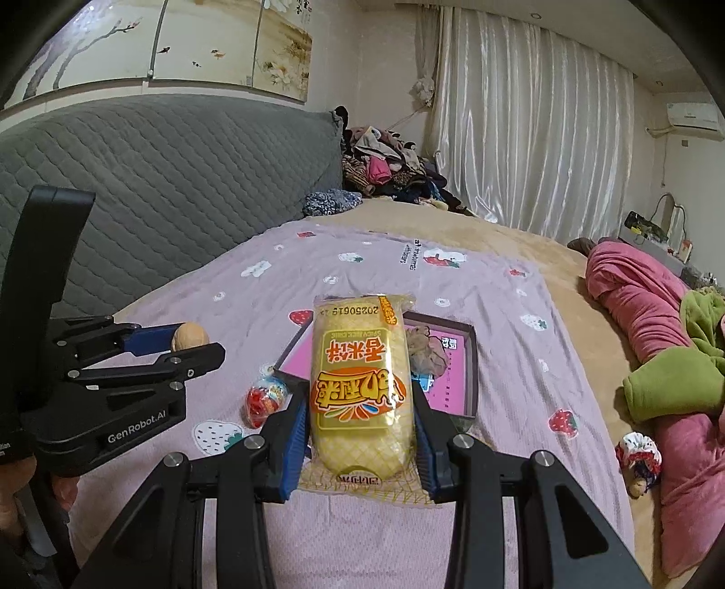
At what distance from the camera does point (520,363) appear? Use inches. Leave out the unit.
18.3
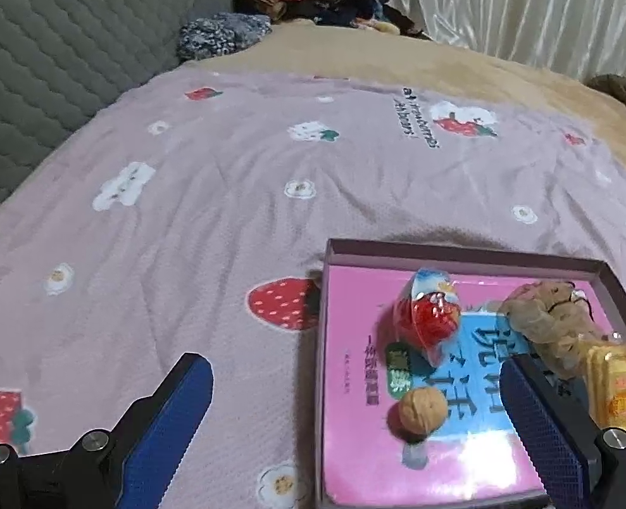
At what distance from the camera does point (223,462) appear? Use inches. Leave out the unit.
8.7
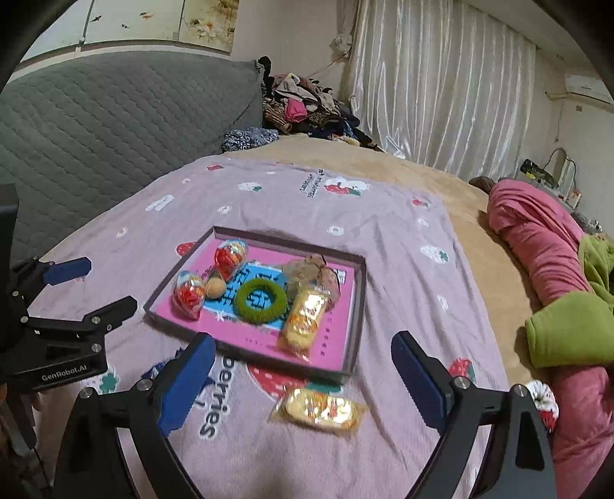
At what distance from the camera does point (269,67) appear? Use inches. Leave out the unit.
55.7
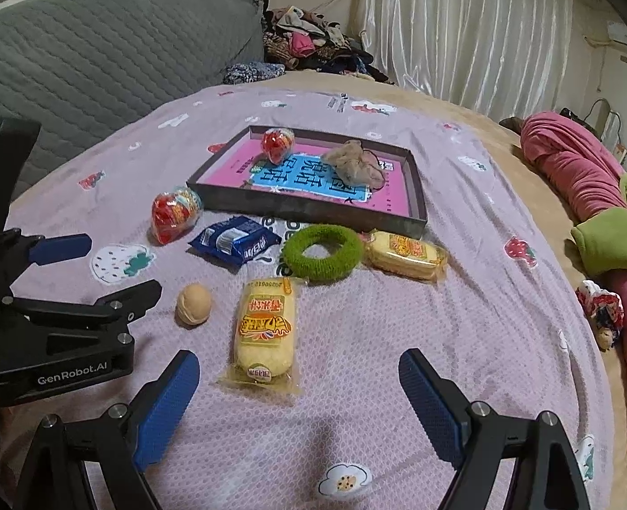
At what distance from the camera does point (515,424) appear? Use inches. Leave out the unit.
2.2
